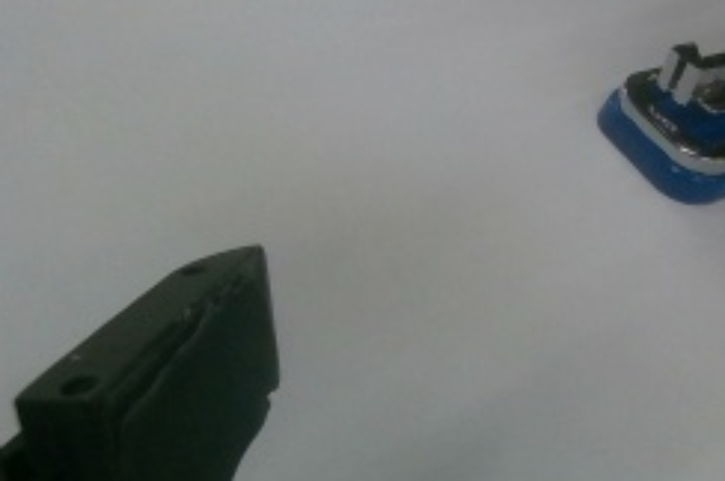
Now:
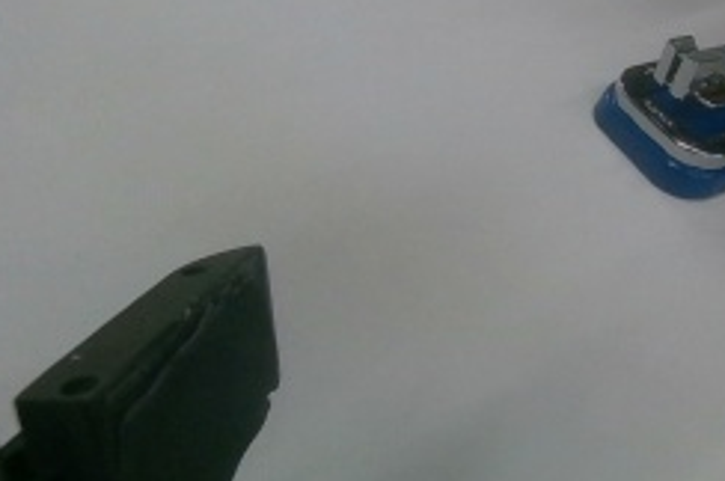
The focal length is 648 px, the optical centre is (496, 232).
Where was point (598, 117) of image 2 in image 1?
[602, 123]
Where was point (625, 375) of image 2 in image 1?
[629, 377]
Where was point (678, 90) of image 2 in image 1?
[681, 96]
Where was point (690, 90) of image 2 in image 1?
[693, 96]
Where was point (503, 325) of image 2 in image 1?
[509, 327]
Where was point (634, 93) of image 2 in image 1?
[638, 99]
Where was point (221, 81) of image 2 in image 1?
[230, 88]
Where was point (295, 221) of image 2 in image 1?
[304, 225]
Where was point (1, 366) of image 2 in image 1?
[17, 368]
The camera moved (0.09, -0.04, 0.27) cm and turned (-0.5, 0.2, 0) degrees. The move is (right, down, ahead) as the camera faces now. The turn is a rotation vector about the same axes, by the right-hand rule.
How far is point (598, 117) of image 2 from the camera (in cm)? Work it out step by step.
Match in image 1: (602, 123)
Lens distortion: small
Without the rotation = (602, 123) rotated by (0.5, -0.2, 0) degrees = (600, 117)
Parallax in x = 600 − 598 = 2 px, too small to triangulate
Depth by eye ≈ 23.9 cm
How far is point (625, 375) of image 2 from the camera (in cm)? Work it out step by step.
Match in image 1: (629, 377)
Lens distortion: small
Without the rotation = (629, 377) rotated by (0.5, -0.2, 0) degrees = (626, 371)
Parallax in y = 371 − 375 = -4 px, too small to triangulate
Depth by eye ≈ 17.0 cm
